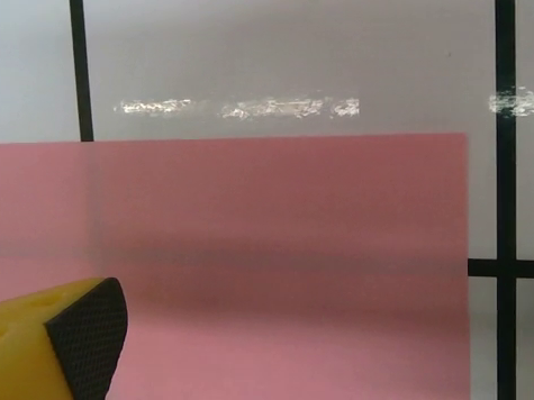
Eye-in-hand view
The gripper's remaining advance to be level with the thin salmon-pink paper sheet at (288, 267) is 11 mm.
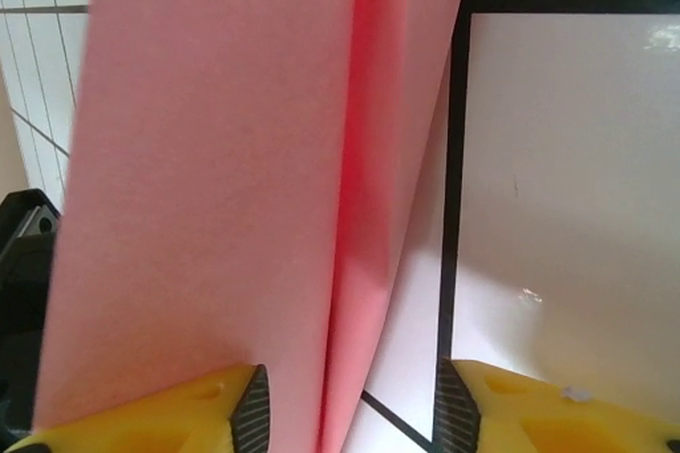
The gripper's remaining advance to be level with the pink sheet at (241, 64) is 7 mm.
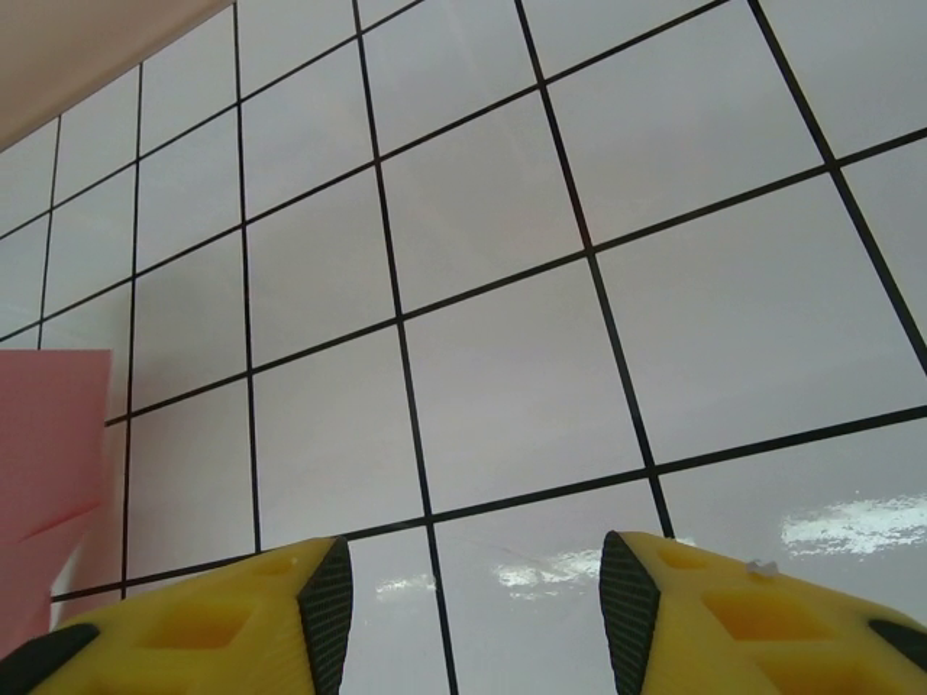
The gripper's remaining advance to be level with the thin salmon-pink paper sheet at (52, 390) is 195 mm.
